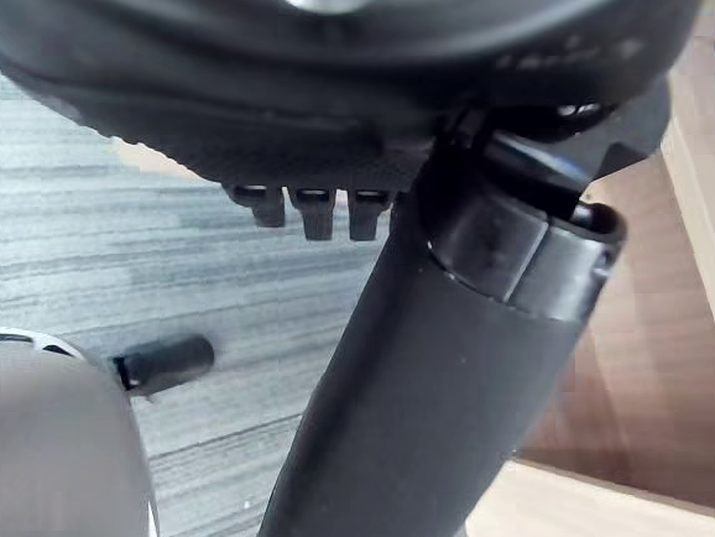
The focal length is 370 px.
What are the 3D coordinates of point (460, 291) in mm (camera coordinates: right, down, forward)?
(14, 3, 48)

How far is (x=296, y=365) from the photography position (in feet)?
1.96

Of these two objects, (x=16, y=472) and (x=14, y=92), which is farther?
(x=14, y=92)

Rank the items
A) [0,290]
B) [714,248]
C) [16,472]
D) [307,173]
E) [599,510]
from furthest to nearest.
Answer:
[0,290], [599,510], [714,248], [16,472], [307,173]

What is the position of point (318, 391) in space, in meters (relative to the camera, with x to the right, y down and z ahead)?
(-0.007, 0.021, 0.063)

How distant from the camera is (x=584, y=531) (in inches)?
15.64

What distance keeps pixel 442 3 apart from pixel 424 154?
0.084 ft

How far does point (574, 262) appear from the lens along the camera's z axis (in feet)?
0.15

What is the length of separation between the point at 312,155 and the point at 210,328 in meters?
0.56

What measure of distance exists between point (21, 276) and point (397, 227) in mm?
639

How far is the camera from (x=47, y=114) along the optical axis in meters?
0.57

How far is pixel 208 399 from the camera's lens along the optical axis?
54.3cm

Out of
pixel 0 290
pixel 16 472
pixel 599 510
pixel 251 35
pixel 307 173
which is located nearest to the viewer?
pixel 251 35

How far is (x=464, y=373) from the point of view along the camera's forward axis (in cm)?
4.9

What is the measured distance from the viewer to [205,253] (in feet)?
1.96

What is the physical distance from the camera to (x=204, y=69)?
0.04 meters

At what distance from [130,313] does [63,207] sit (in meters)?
0.18

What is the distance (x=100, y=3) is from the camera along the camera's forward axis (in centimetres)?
3.8

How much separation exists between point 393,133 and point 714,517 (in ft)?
1.43

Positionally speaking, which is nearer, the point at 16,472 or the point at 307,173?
the point at 307,173

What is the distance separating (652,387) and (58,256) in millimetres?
861

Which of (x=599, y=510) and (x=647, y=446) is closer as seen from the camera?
(x=599, y=510)

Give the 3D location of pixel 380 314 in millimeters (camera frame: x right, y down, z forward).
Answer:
(3, 7, 53)
